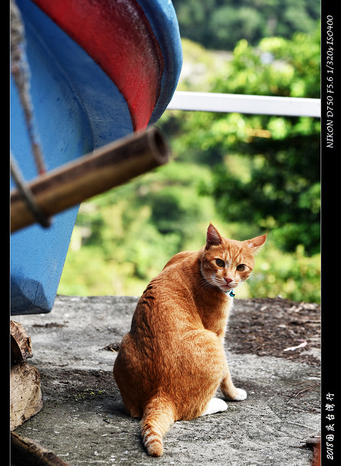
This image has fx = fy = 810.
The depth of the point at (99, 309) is 8.2 ft.
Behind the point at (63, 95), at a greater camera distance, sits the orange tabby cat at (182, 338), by 1.0 ft.
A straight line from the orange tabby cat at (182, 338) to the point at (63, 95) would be 1.9 ft long.
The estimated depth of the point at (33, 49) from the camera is 4.4 ft.
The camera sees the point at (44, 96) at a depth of 4.5 ft.
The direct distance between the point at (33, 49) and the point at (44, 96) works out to 0.3 ft.
